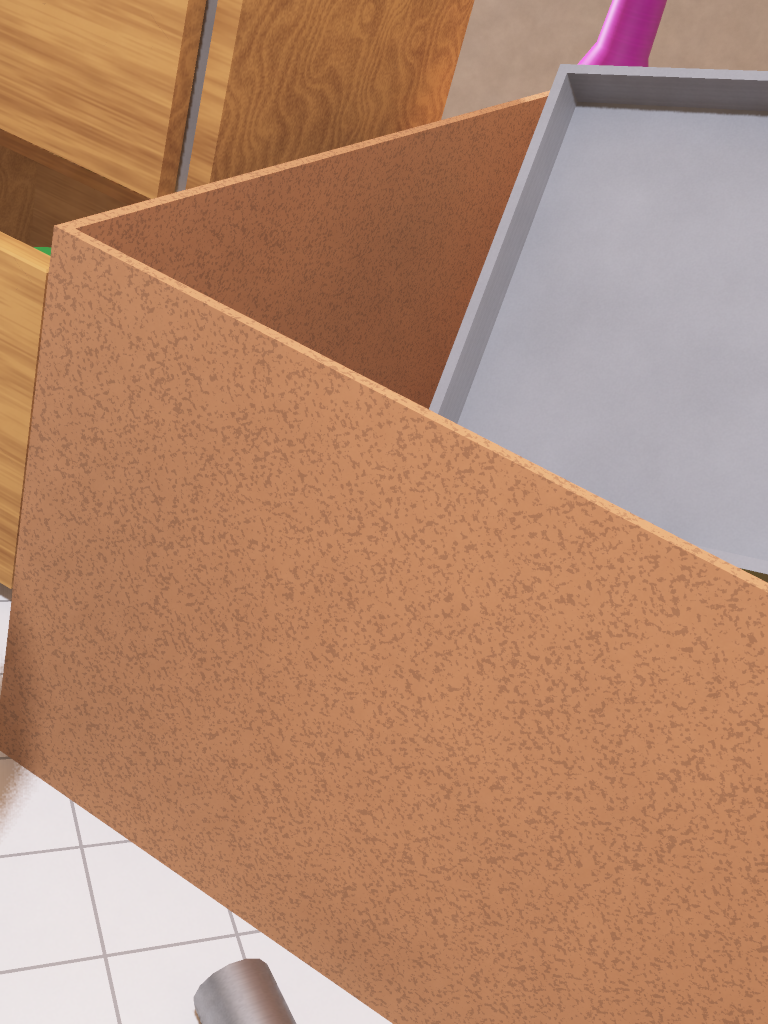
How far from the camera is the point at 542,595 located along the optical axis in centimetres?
33.0

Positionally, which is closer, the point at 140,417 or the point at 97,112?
the point at 140,417

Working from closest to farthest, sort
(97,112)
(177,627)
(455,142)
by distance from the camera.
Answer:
(177,627) < (97,112) < (455,142)

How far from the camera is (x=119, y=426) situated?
1.261 feet

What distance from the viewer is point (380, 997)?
1.398 feet

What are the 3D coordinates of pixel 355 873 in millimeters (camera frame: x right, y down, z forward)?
(-9, 120, 408)

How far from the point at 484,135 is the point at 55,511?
31.3 centimetres

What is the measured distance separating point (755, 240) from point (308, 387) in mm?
173

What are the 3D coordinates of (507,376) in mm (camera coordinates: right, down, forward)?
(43, -47, 432)

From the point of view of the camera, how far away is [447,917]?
395mm

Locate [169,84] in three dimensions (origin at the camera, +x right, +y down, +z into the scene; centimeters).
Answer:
(-8.3, -16.6, 47.9)

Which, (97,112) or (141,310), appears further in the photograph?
(97,112)

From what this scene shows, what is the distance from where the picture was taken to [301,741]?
39.7 cm

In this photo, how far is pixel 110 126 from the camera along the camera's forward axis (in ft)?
1.639

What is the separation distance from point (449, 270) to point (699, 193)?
0.782 ft

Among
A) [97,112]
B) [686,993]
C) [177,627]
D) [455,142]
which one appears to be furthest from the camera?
[455,142]

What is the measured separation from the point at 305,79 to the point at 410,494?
0.269 meters

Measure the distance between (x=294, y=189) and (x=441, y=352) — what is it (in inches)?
9.72

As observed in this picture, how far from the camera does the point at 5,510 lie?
1.720 feet

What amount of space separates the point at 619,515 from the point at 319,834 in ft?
0.547

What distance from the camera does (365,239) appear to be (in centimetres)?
54.7

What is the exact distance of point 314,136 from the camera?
0.564m
